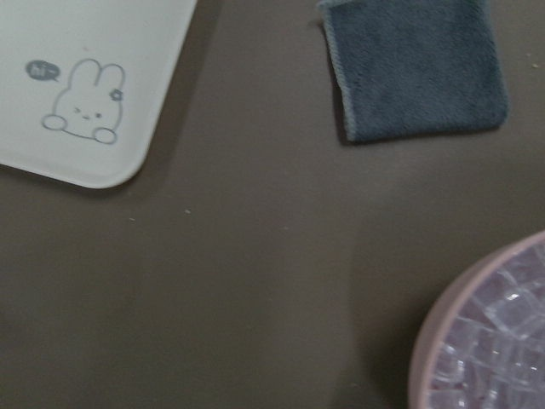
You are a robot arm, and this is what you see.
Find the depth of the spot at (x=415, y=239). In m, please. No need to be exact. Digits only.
0.29

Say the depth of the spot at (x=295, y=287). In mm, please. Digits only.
289

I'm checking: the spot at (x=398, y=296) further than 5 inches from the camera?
Yep.

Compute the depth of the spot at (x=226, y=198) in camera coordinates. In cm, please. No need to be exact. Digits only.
30

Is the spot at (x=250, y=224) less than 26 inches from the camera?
Yep.

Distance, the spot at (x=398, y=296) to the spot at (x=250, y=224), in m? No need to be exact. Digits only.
0.12

